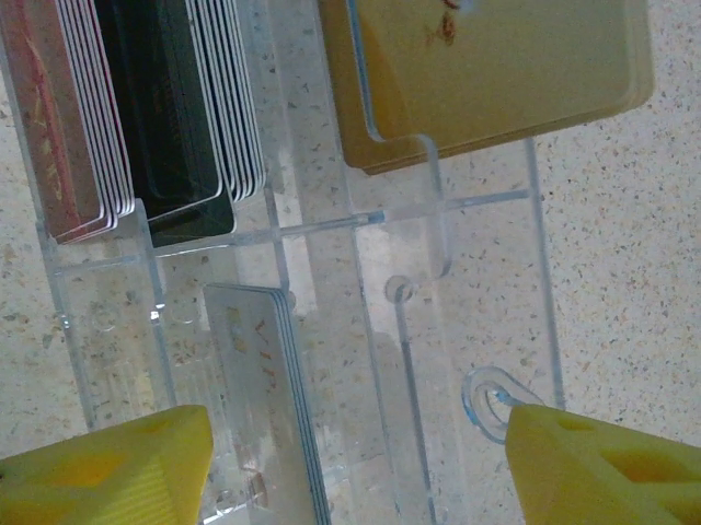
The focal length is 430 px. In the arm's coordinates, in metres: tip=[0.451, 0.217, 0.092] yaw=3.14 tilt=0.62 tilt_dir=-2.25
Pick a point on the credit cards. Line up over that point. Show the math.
Credit cards: pixel (257, 383)
Where the gripper would land: (276, 360)
Gap right in the image ~ -0.019 m
Gap up in the image ~ 0.007 m, after correcting for the viewing angle (in raw pixels, the point is below the landing spot)
Image right, in the arm's axes = (cos(yaw), sin(yaw)) = (cos(3.14), sin(3.14)) = (-1.000, 0.002)
Image up, in the arm's axes = (-sin(yaw), cos(yaw)) = (-0.002, -1.000)
Move = gap right * image right + gap up * image up = -0.019 * (-1.000, 0.002) + 0.007 * (-0.002, -1.000) = (0.019, -0.007) m
Goal = tip + move = (0.451, 0.217) + (0.019, -0.007) = (0.470, 0.210) m
Distance to move = sqrt(0.019**2 + (-0.007)**2) = 0.02025 m
Already lined up (within 0.02 m)? 0.02025 >= 0.02, so no
